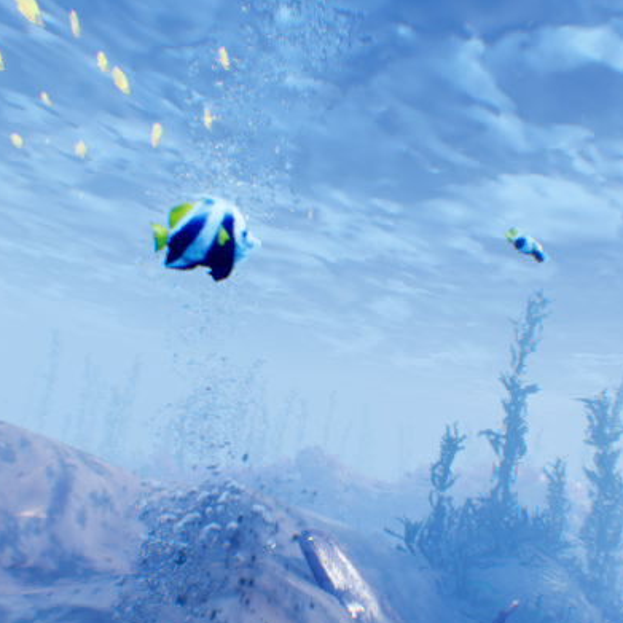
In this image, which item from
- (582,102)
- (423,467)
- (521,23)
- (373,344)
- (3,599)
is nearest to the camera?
(3,599)

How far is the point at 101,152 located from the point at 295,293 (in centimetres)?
1478

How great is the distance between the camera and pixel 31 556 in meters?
7.06

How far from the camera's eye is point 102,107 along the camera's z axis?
16932mm

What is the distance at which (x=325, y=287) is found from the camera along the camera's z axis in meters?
29.7

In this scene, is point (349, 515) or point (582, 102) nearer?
point (582, 102)

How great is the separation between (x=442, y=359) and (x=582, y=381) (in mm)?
11624

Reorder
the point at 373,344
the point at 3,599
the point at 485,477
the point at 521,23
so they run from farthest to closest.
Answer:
the point at 373,344
the point at 485,477
the point at 521,23
the point at 3,599

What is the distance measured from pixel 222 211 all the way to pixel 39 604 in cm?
534

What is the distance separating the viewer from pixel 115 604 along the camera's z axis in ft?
16.9

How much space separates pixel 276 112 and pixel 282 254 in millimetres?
10977

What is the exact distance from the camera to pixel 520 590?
1039cm

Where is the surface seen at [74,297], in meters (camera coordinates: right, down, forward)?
(-20.29, -0.87, 45.67)

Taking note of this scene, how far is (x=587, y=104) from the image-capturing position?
12478mm

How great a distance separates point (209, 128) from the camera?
611 inches

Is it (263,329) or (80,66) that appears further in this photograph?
(263,329)

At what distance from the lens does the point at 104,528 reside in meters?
8.26

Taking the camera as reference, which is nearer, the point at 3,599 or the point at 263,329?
the point at 3,599

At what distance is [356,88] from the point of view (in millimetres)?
13696

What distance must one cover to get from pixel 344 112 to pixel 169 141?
6.47 meters

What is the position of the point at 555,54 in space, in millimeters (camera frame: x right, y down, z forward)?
(5226, -5358, 11390)

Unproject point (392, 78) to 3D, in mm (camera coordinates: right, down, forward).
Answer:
(2018, -5507, 13103)

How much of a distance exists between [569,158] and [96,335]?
6277cm
